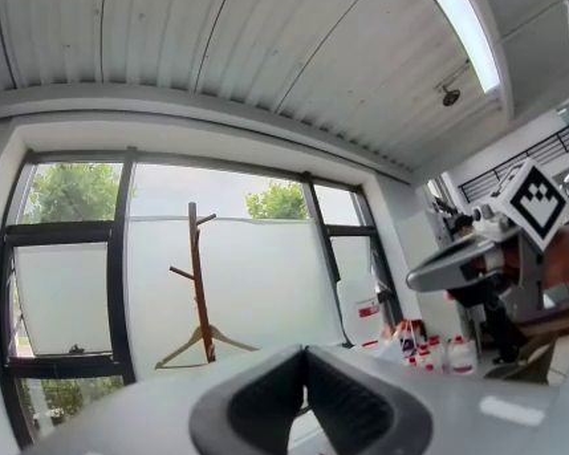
Would the spot at pixel x=151, y=227 be farther from the viewpoint than the stand at x=199, y=279? Yes or no? -> Yes
How far is the spot at pixel x=330, y=341 from me, looking through this camera? I need it in meters. Reply in plain English. -> Close to 1.60 meters.
Tell me how far it is between the spot at pixel x=216, y=254 and the stand at x=199, y=279. I need it in meters. Reply in plain English. -> Estimated: 0.80 meters.
Let me know how far beyond the spot at pixel x=224, y=131 the spot at pixel x=389, y=313 sits along the viewing direction. I need it in meters. Reply in plain English. -> It's 0.59 meters deeper.
Quick check: how far is the spot at pixel x=330, y=341 from the spot at pixel x=389, y=313? I need it in meters. Reply in plain English. -> Around 1.02 meters.
What's the distance from my viewpoint to the spot at pixel x=216, y=254? I need it in meters. Reply in plain English. -> Maybe 1.47 meters.
The spot at pixel x=352, y=250 — depth? I need it in meters. Reply in plain English. -> Its depth is about 2.20 meters.
